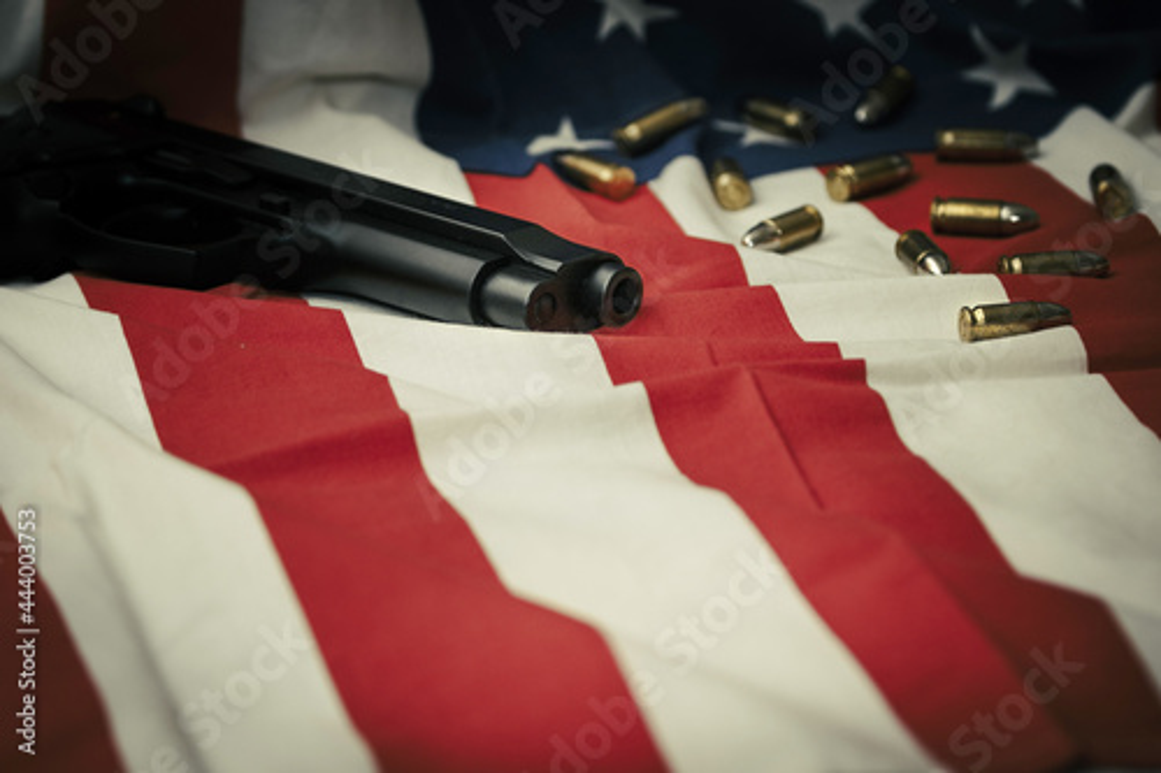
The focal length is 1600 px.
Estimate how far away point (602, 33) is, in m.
0.55
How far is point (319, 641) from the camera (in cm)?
31.2
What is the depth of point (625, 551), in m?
0.32
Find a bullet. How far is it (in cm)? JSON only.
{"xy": [1008, 319], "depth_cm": 39.0}
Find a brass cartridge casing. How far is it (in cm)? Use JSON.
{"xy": [1055, 263], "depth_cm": 42.2}
